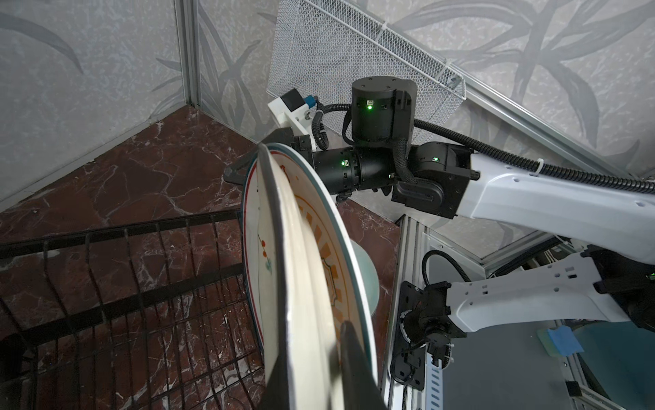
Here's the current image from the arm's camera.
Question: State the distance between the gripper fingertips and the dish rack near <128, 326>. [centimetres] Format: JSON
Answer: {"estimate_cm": 41.8}

